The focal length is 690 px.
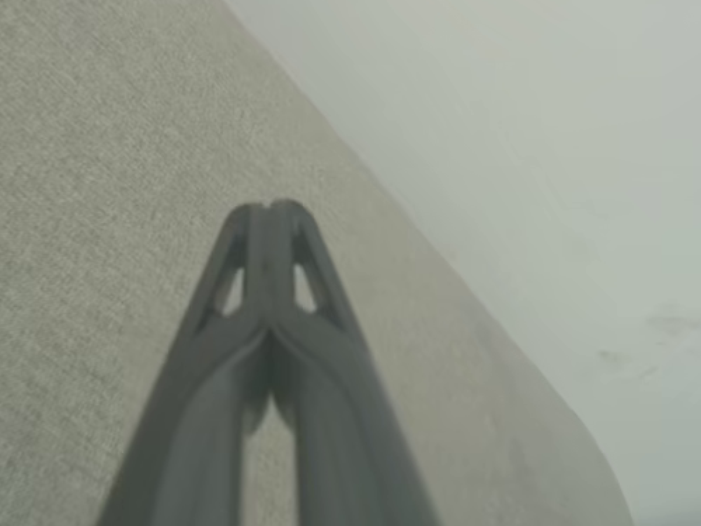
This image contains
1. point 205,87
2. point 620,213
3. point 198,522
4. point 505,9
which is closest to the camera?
point 198,522

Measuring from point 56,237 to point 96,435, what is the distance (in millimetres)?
62

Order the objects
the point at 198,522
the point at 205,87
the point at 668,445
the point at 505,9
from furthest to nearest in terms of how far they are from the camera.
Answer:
the point at 668,445 > the point at 505,9 > the point at 205,87 > the point at 198,522

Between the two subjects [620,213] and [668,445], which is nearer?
[620,213]

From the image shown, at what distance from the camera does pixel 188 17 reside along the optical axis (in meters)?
0.338

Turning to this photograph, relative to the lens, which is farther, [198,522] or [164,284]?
[164,284]

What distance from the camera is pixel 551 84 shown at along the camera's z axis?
67.9cm

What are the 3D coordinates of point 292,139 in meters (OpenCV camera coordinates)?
(-0.032, -0.069, 0.379)

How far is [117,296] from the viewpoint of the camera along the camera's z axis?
0.226 metres

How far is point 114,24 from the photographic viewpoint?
0.281 m

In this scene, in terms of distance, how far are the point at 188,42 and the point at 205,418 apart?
292mm

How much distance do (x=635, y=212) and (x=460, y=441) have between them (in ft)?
1.607

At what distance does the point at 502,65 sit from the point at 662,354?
489 mm

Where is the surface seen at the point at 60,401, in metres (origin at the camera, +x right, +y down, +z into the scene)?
(-0.083, 0.040, 0.197)

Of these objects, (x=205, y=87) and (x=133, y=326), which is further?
(x=205, y=87)

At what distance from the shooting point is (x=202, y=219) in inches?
10.96

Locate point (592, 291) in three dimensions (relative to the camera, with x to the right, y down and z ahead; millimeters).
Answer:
(295, 32, 871)

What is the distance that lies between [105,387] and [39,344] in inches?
1.00

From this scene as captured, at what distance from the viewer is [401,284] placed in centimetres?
42.4

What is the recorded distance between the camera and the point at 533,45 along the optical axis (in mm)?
650

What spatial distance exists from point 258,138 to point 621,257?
60.7 centimetres

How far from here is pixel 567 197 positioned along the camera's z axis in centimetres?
77.3

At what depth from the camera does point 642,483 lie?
114.9cm
